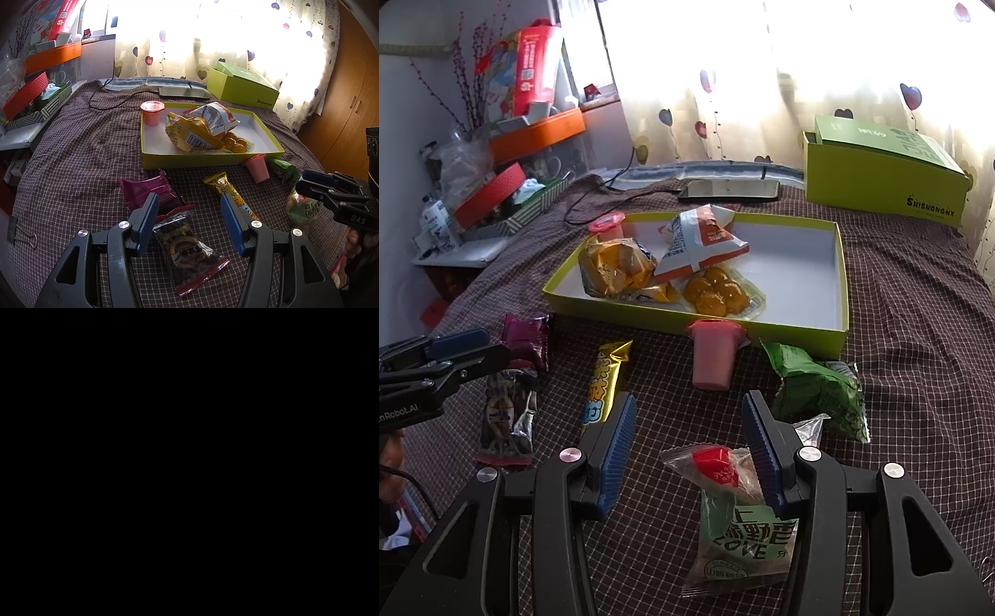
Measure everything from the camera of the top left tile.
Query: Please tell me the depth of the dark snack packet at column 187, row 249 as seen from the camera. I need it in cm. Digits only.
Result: 12.9
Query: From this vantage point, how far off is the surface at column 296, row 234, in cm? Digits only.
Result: 5.9
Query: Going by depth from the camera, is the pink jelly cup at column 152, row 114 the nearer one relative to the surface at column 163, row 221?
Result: no
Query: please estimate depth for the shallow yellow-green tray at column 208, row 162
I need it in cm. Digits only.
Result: 22.6
